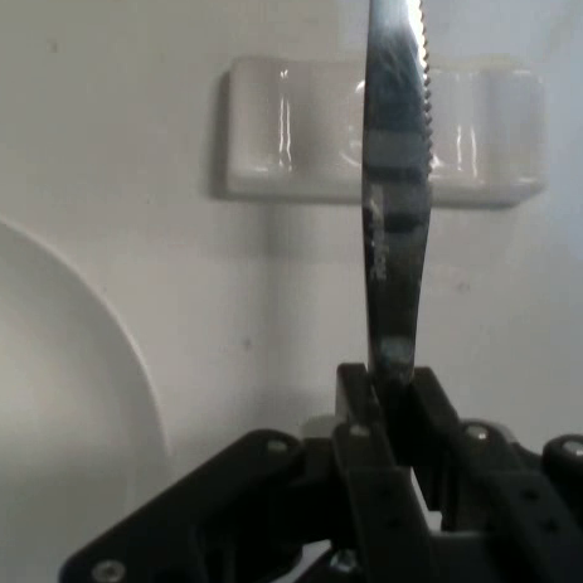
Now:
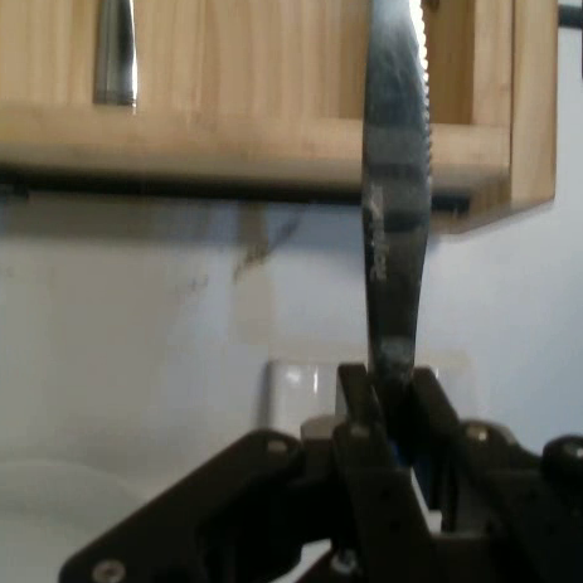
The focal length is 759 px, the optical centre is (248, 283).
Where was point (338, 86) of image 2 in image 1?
out of view
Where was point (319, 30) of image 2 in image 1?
out of view
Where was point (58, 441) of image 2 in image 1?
out of view
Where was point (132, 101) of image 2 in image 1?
out of view
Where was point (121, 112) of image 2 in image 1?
out of view
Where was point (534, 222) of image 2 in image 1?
out of view
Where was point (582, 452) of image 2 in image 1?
on the gripper
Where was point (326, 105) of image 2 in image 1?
out of view
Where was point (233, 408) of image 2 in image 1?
[180, 138]
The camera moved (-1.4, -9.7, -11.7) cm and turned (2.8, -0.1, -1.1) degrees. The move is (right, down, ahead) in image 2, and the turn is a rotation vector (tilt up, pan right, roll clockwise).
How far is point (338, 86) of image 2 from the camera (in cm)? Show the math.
Match in image 1: out of view, so can't triangulate
Depth ≈ 37.1 cm
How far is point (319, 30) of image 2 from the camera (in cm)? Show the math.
Match in image 1: out of view, so can't triangulate
Depth ≈ 37.2 cm
